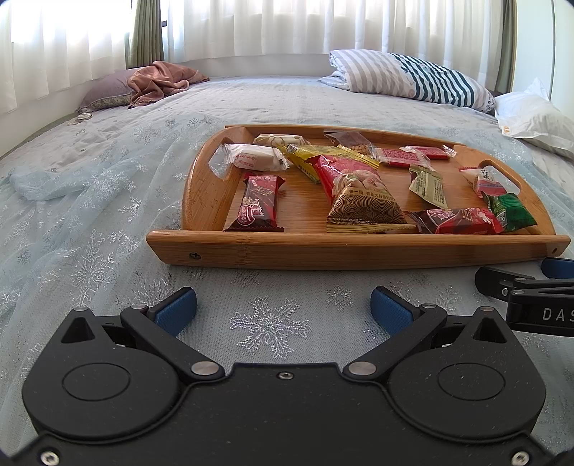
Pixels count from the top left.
[INFO] distance from camera to the point at (489, 332): 2.7 inches
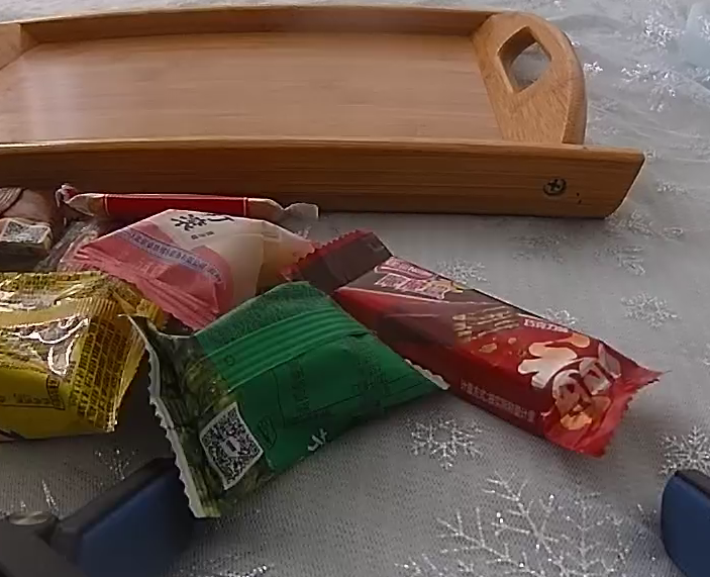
[INFO] distance from camera to the point at (386, 307): 7.3 inches
